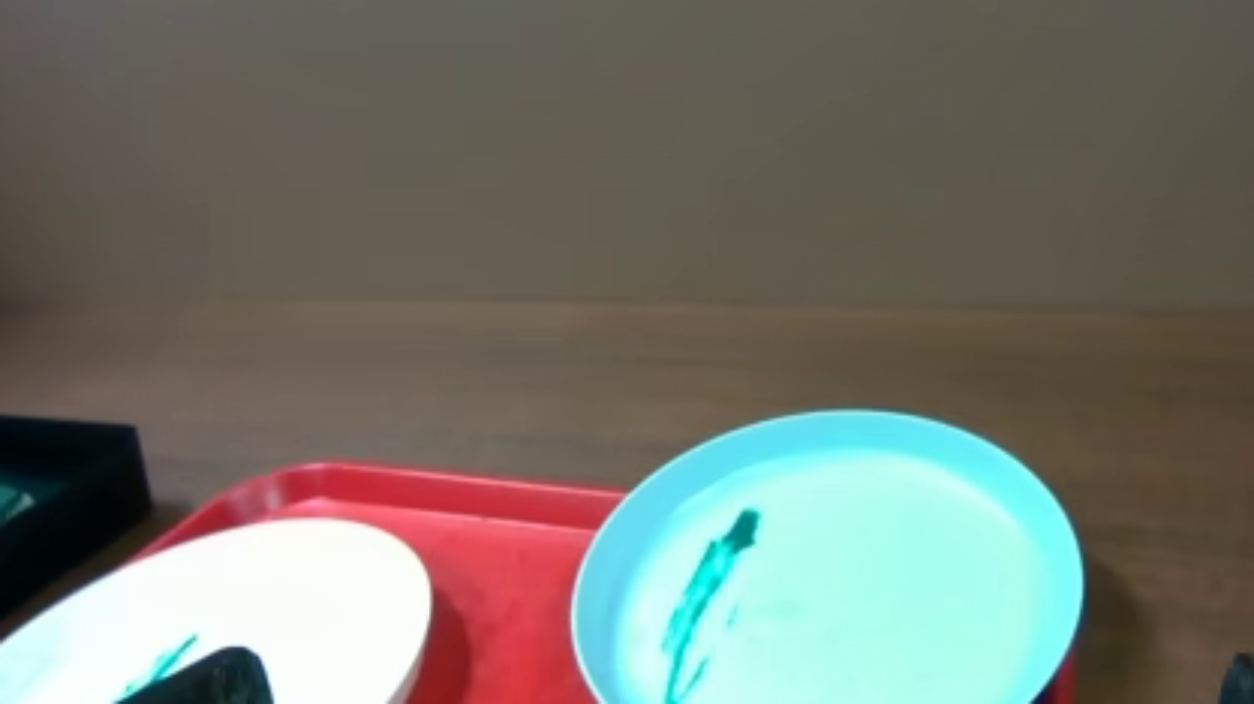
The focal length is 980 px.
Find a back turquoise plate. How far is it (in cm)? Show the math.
Position in the image: (834, 597)
Edges: (590, 548), (1066, 650)
Size in pixels = sqrt((1066 - 590)^2 + (650 - 548)^2) = 487 px
Physical size: about 17.9 cm
Depth = focal length * physical size / size in pixels = 980 * 17.9 / 487 = 36.0 cm
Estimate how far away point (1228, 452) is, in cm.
44.3
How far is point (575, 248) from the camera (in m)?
0.687
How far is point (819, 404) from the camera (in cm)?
53.0
